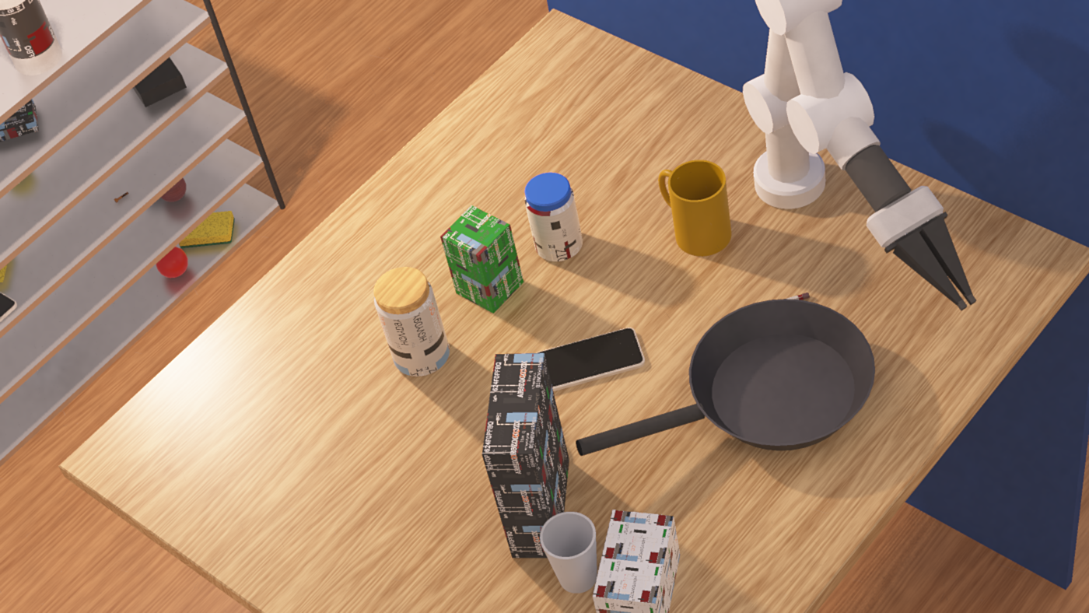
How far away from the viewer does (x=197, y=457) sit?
2.61m

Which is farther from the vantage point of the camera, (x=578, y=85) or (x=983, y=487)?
(x=983, y=487)

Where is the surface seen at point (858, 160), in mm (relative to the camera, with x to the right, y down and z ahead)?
(395, -184, 2436)

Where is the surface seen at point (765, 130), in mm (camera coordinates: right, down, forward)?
(302, -240, 2639)

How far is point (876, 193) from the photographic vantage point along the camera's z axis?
2.43 metres

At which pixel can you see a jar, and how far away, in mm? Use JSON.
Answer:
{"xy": [411, 321], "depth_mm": 2550}

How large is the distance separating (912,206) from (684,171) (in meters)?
0.38

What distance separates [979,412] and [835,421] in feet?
2.15

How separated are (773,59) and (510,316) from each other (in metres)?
0.51

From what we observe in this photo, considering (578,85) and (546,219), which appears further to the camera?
(578,85)

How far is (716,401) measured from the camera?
2.54 meters

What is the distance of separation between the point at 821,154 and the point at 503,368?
0.71 m

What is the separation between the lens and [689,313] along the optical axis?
8.680 feet

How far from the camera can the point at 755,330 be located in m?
2.59

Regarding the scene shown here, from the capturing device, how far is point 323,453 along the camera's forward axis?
2583 mm

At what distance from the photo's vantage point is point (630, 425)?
2.46 meters

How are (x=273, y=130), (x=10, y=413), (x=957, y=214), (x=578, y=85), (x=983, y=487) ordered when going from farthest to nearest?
(x=273, y=130) > (x=10, y=413) > (x=983, y=487) > (x=578, y=85) > (x=957, y=214)

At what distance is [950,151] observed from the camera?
267.3 cm
